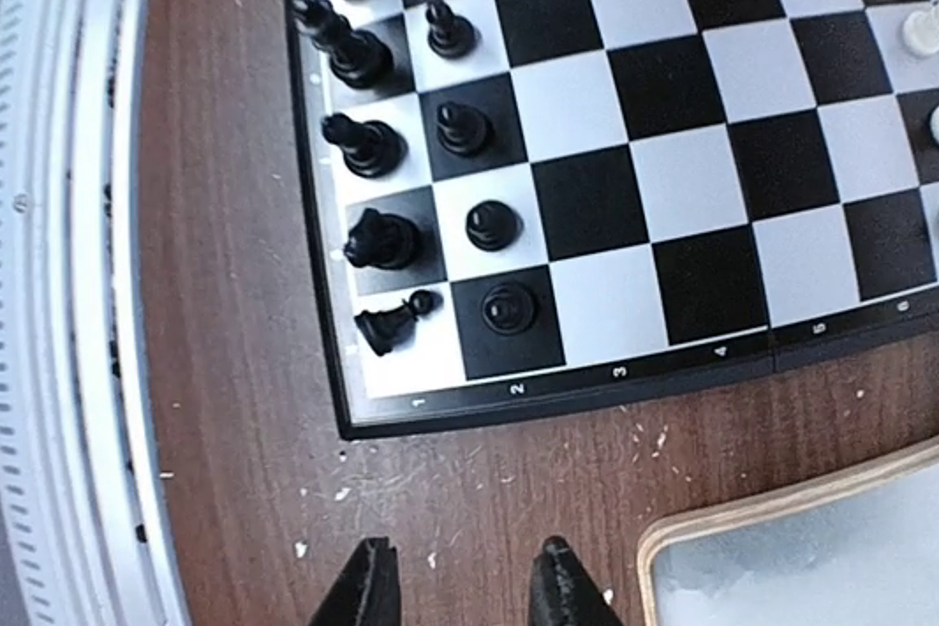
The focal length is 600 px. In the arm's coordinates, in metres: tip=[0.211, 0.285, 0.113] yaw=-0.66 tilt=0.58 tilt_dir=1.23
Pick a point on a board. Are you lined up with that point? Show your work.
Board: at (719, 168)
Where the gripper would land: (524, 444)
Error right in the image: about 0.065 m
Error up in the image: about 0.086 m
Image right, in the arm's axes = (cos(yaw), sin(yaw)) = (cos(-0.66), sin(-0.66)) = (0.790, -0.613)
Image up, in the arm's axes = (-sin(yaw), cos(yaw)) = (0.613, 0.790)
Move = error right * image right + error up * image up = 0.065 * (0.790, -0.613) + 0.086 * (0.613, 0.790) = (0.104, 0.028) m
Goal = tip + move = (0.211, 0.285) + (0.104, 0.028) = (0.315, 0.313) m
Distance to move = sqrt(0.104^2 + 0.028^2) = 0.108 m
Lined up (within 0.02 m)? 0.108 >= 0.02, so no
